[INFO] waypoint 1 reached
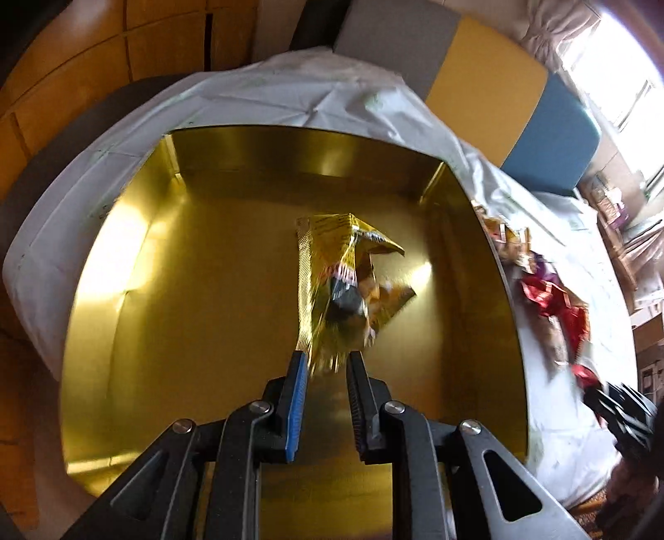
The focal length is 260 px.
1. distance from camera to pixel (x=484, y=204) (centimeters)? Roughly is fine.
~28 cm
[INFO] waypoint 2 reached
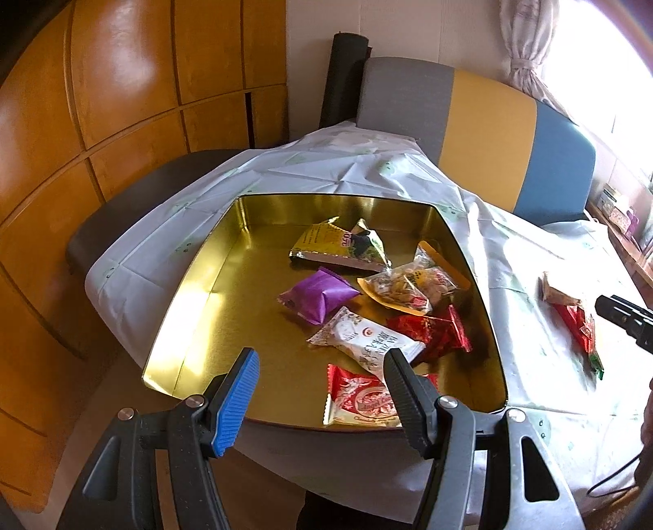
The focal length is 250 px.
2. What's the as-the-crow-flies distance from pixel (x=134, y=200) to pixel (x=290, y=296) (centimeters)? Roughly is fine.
~53 cm
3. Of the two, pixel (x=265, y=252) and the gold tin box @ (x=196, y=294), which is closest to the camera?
the gold tin box @ (x=196, y=294)
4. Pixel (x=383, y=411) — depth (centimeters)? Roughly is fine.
~16 cm
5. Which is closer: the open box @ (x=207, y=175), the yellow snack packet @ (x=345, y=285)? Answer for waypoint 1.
the yellow snack packet
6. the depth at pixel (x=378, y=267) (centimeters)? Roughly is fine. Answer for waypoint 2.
~27 cm
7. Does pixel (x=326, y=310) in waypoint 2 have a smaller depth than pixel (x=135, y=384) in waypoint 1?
no
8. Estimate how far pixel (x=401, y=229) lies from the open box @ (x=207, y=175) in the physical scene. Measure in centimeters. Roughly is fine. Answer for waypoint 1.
~19 cm
